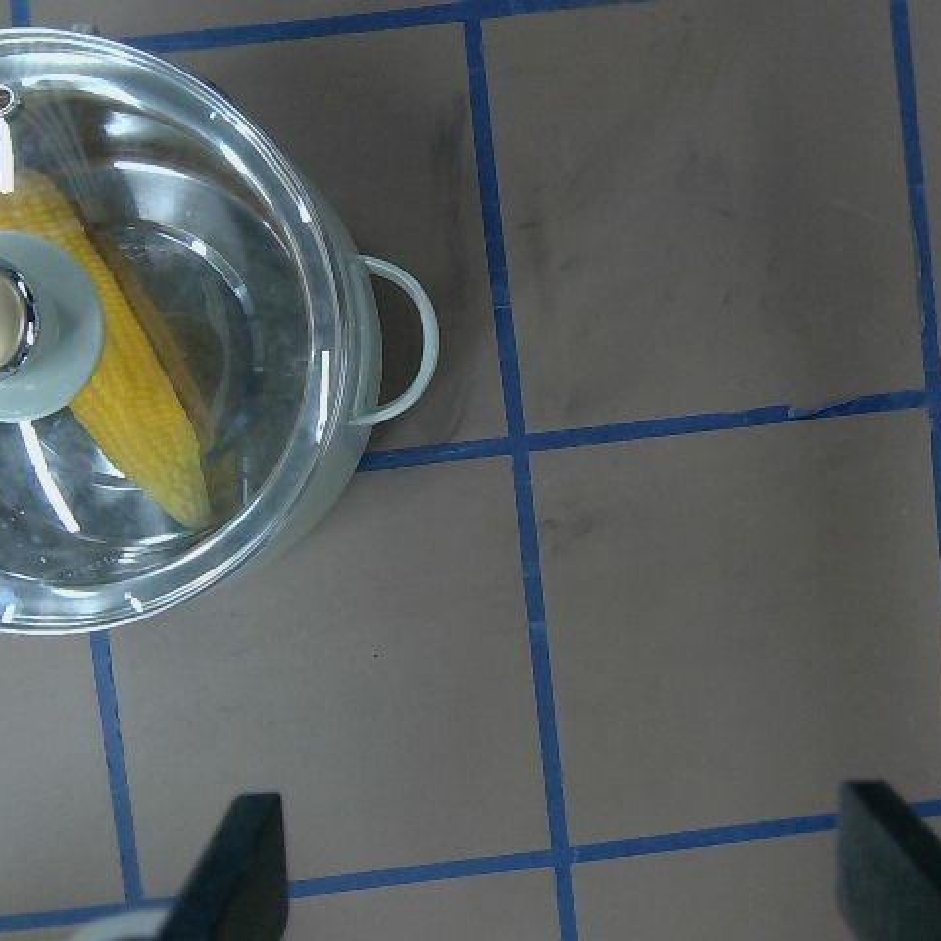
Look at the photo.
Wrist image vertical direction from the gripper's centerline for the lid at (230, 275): Up.
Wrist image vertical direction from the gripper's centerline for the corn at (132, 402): Up.
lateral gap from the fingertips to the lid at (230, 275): 133 mm left.
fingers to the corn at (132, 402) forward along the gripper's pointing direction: 250 mm.
